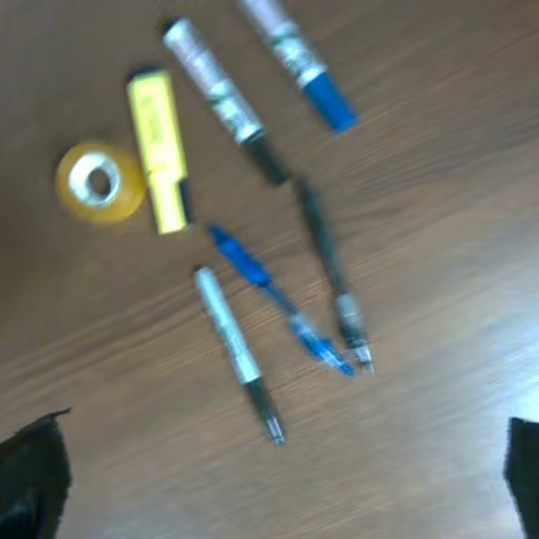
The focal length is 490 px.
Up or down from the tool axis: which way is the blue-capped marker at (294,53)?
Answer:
Up.
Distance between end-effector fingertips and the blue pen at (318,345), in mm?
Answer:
249 millimeters.
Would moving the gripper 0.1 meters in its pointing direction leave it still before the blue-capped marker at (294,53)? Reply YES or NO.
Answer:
YES.
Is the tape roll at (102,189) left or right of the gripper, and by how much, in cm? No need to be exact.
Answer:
14 centimeters to the left.
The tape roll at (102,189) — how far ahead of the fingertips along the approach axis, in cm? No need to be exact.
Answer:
27 centimeters.
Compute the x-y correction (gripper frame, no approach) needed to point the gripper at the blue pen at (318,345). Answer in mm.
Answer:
17 millimeters to the right / 120 millimeters down.
